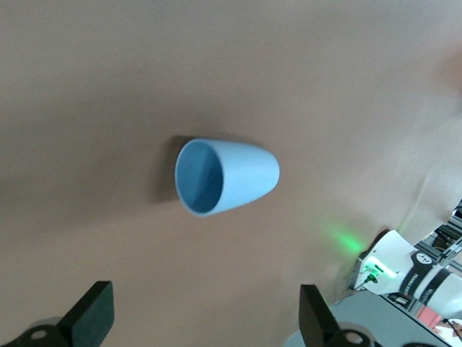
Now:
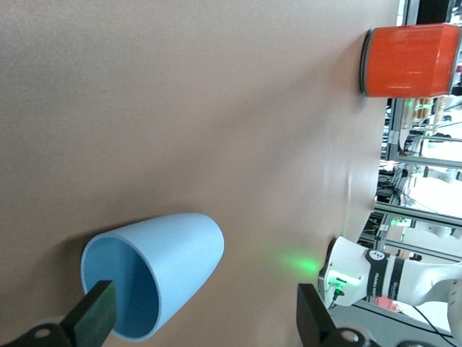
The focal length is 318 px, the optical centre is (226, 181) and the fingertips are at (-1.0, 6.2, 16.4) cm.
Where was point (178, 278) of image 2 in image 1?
[237, 187]
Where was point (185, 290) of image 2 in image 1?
[240, 197]
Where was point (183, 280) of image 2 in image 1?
[240, 190]
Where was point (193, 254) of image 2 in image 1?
[253, 175]
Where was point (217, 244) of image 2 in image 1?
[273, 177]
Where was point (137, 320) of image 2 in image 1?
[203, 202]
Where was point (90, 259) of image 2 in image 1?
[185, 154]
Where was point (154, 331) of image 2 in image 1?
[210, 213]
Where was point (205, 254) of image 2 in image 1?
[262, 180]
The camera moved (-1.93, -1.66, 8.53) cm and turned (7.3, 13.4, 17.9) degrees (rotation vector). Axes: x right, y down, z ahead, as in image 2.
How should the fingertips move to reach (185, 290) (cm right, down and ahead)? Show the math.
In image 1: (240, 197)
Lens distortion: small
With the camera's turn undone = (240, 197) rotated by (-7.3, -13.4, -17.9) degrees = (177, 245)
Shift in y = 245 - 290 = -45 px
Pixels from centre = 245 - 181 = 64 px
Depth = (focal length * move down - pixels from centre * move ahead) / shift = (318 * (-1.66) - 64 * 8.53) / (-45) = (-527.88 - 545.92) / (-45) = -1073.8 / (-45) = 23.9 cm
Right of the camera = (x - centre x) * depth / focal length = (185 - 226) * 23.9 / 318 = -3.1 cm
Down from the camera = (y - centre y) * depth / focal length = (290 - 181) * 23.9 / 318 = 8.2 cm
Offset = (right, down, depth) - fingertips = (-3.1, 8.2, 23.9) - (-1.0, 6.2, 16.4) = (-2.1, 2.0, 7.5) cm
Between the fingers? no
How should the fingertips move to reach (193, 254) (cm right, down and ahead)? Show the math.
In image 1: (253, 175)
Lens distortion: small
With the camera's turn undone = (253, 175) rotated by (-7.3, -13.4, -17.9) degrees = (182, 219)
Shift in y = 219 - 254 = -35 px
Pixels from centre = 219 - 181 = 38 px
Depth = (focal length * move down - pixels from centre * move ahead) / shift = (318 * (-1.66) - 38 * 8.53) / (-35) = (-527.88 - 324.14) / (-35) = -852.02 / (-35) = 24.3 cm
Right of the camera = (x - centre x) * depth / focal length = (193 - 226) * 24.3 / 318 = -2.5 cm
Down from the camera = (y - centre y) * depth / focal length = (254 - 181) * 24.3 / 318 = 5.6 cm
Offset = (right, down, depth) - fingertips = (-2.5, 5.6, 24.3) - (-1.0, 6.2, 16.4) = (-1.5, -0.6, 7.9) cm
Between the fingers? no
